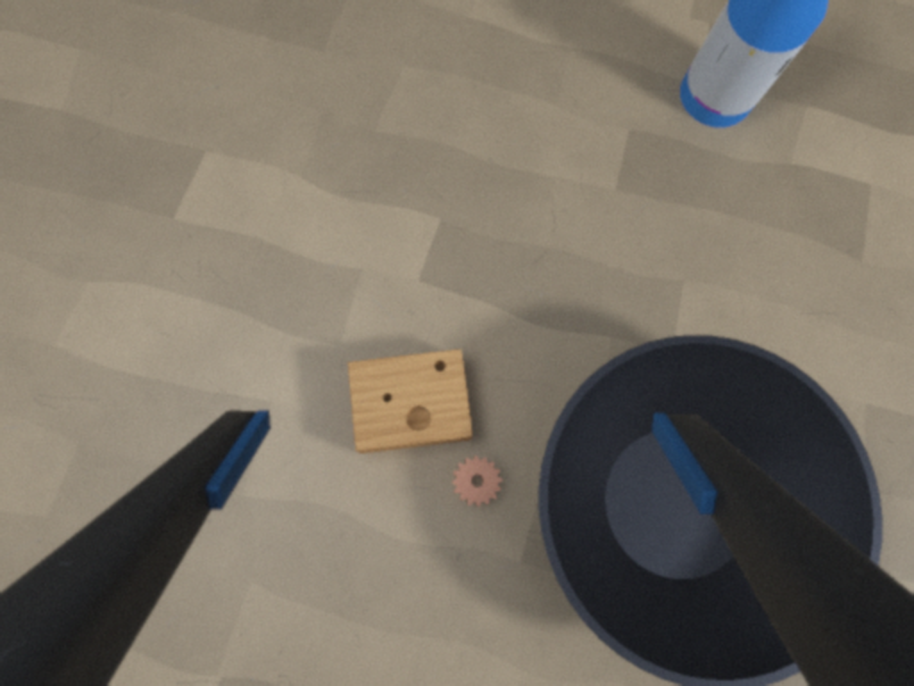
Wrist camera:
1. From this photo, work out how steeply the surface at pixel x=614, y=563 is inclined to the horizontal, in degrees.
roughly 48 degrees
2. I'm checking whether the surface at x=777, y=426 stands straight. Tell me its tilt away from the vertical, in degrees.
roughly 40 degrees
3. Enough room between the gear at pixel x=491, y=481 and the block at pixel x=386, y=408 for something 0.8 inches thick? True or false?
false
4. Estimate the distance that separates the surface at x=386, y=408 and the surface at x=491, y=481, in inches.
roughly 2.8 inches
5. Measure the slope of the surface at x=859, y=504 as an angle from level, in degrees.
roughly 56 degrees
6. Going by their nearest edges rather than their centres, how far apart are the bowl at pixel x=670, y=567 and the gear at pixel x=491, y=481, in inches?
roughly 1.5 inches
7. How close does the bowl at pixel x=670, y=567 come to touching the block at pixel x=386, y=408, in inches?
roughly 1.8 inches
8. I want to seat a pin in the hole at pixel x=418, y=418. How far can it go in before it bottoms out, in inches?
roughly 0.3 inches
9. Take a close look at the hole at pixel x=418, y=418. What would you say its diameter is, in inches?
roughly 0.5 inches
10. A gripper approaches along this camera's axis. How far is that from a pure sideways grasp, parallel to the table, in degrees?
roughly 77 degrees
